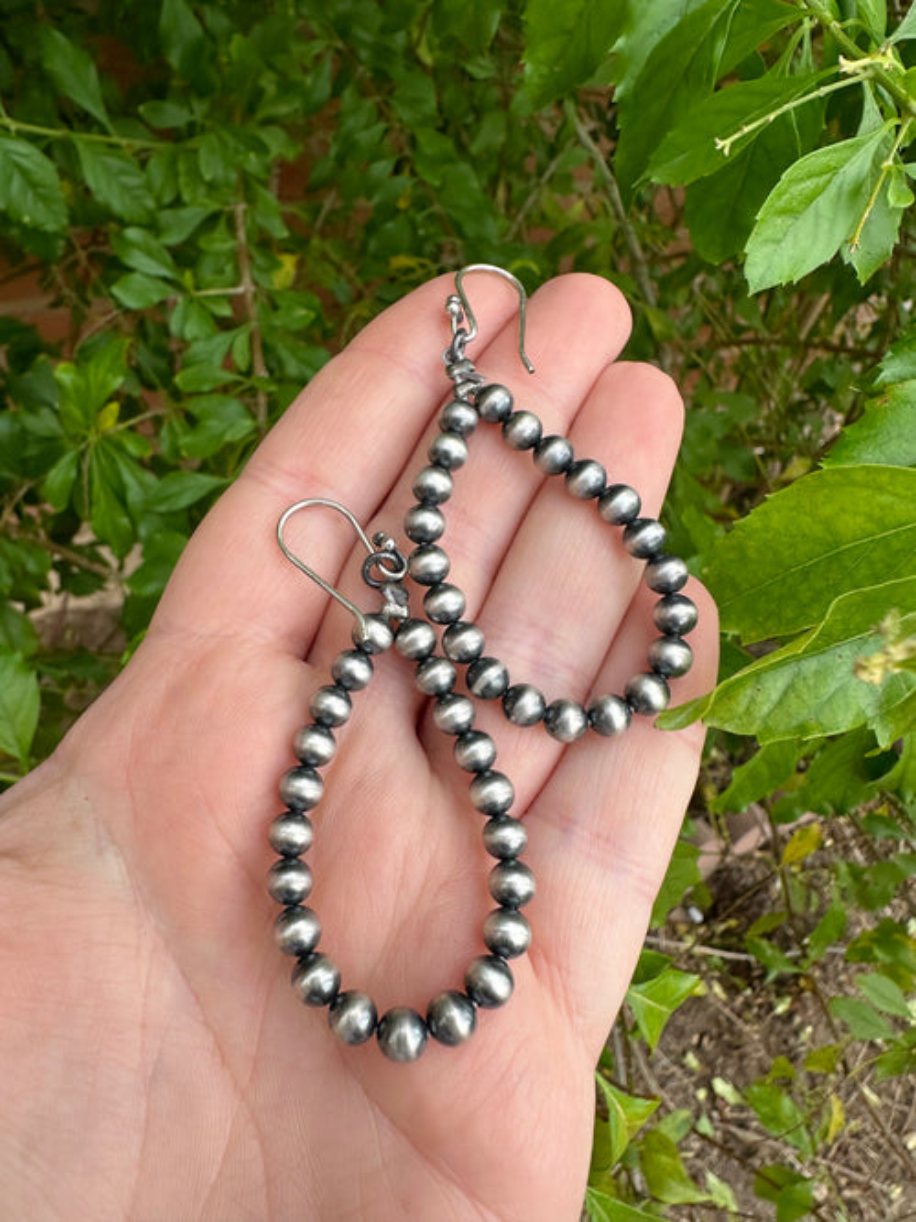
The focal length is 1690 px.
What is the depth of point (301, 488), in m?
0.27
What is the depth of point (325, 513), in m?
0.27
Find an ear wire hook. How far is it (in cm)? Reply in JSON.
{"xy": [374, 559], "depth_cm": 27.2}
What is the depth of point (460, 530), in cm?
27.8
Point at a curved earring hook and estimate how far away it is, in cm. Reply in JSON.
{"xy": [471, 314], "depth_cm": 28.2}
